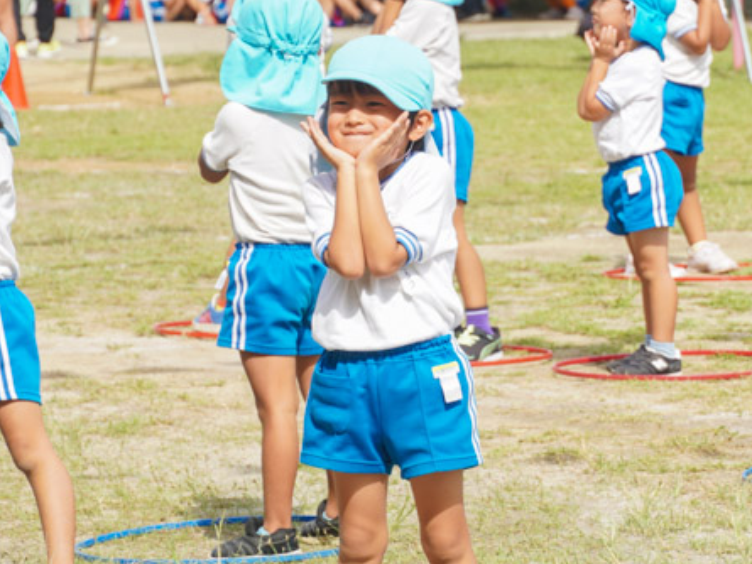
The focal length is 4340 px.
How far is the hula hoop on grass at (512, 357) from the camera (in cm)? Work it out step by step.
Opposite edges: (471, 362), (553, 354)
True size ≈ 33.2 cm
Size in the image = √((553 - 471)² + (362 - 354)²) = 82 px
Depth = focal length · true size / size in the image = 4340 · 33.2 / 82 = 1757.2 cm
